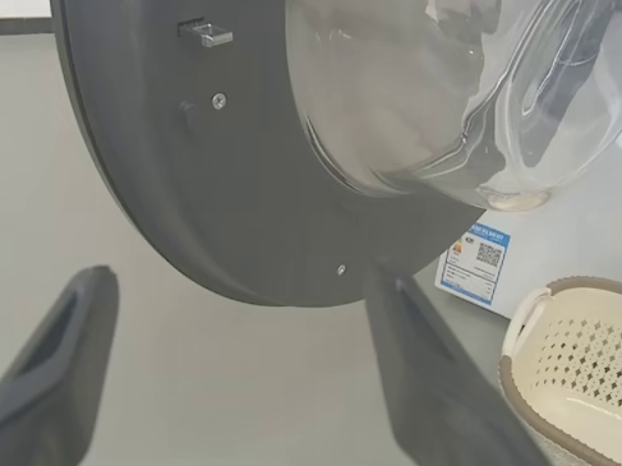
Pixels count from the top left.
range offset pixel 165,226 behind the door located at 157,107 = 4.4 centimeters
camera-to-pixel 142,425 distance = 63.0 centimeters
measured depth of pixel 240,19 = 24.0 centimeters
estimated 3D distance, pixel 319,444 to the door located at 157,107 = 47.2 centimeters
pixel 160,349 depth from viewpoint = 70.6 centimeters
